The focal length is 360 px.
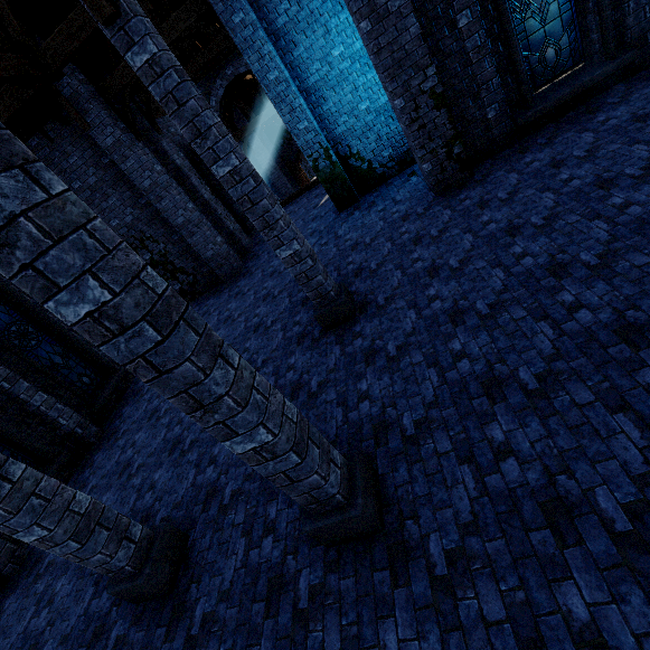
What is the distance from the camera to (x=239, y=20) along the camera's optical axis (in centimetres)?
948

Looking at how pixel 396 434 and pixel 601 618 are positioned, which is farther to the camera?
pixel 396 434

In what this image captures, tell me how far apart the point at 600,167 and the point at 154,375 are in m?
7.62

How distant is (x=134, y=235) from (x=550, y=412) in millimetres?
14090

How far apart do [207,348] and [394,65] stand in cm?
765

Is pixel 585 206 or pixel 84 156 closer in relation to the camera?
pixel 585 206

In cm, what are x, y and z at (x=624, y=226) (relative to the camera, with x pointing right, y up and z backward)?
(415, 136, -484)

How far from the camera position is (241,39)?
9715mm

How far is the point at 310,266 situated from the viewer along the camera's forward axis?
649cm

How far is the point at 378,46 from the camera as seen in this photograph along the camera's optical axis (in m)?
7.22

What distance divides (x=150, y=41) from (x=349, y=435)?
583cm

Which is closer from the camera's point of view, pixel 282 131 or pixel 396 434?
pixel 396 434

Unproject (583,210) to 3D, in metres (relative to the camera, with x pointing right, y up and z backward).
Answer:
(4.08, 1.80, -5.54)

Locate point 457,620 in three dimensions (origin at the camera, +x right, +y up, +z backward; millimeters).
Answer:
(1074, -2399, -2910)

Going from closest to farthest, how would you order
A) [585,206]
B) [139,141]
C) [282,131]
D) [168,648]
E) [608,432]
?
[608,432] → [168,648] → [585,206] → [139,141] → [282,131]

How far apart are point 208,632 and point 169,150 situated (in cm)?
1422

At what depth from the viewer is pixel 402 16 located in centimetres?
693

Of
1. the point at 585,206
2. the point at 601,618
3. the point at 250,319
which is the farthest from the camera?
the point at 250,319

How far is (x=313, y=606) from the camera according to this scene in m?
3.62

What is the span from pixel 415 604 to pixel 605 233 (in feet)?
17.2

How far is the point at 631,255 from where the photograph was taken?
4446mm

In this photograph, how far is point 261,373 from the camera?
24.7ft

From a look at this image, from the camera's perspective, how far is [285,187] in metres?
26.4
